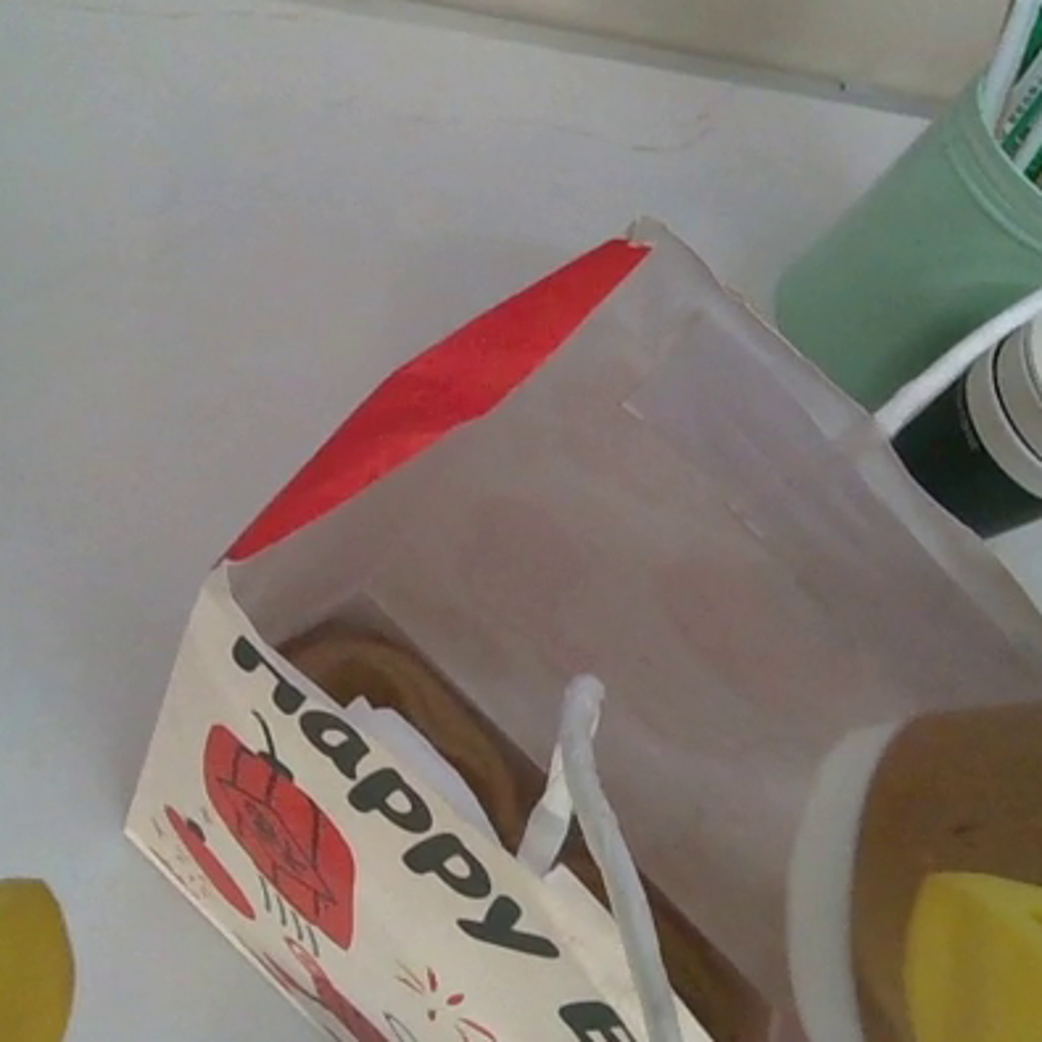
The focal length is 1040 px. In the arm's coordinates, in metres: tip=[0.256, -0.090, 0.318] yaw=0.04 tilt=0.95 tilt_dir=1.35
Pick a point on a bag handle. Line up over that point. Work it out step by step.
Bag handle: pixel (634, 916)
Spot straight below the gripper: (195, 1018)
Gap right in the picture ≈ 0.028 m
Gap up in the picture ≈ 0.005 m
Picture right, in the arm's axes = (cos(yaw), sin(yaw)) = (cos(0.04), sin(0.04)) = (0.999, 0.040)
Picture up, in the arm's axes = (-sin(yaw), cos(yaw)) = (-0.040, 0.999)
Move = gap right * picture right + gap up * picture up = 0.028 * (0.999, 0.040) + 0.005 * (-0.040, 0.999) = (0.028, 0.006) m
Goal = tip + move = (0.256, -0.090) + (0.028, 0.006) = (0.284, -0.084) m
Distance to move = sqrt(0.028^2 + 0.006^2) = 0.029 m
Already lined up (within 0.02 m)? 0.029 >= 0.02, so no
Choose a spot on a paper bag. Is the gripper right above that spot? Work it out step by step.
Paper bag: pixel (615, 486)
Spot straight below the gripper: (195, 1018)
Gap right in the picture ≈ 0.077 m
Gap up in the picture ≈ 0.120 m
Picture right, in the arm's axes = (cos(yaw), sin(yaw)) = (cos(0.04), sin(0.04)) = (0.999, 0.040)
Picture up, in the arm's axes = (-sin(yaw), cos(yaw)) = (-0.040, 0.999)
Move = gap right * picture right + gap up * picture up = 0.077 * (0.999, 0.040) + 0.120 * (-0.040, 0.999) = (0.072, 0.123) m
Goal = tip + move = (0.256, -0.090) + (0.072, 0.123) = (0.328, 0.033) m
Distance to move = sqrt(0.072^2 + 0.123^2) = 0.143 m
Lined up (within 0.02 m)? 0.143 >= 0.02, so no
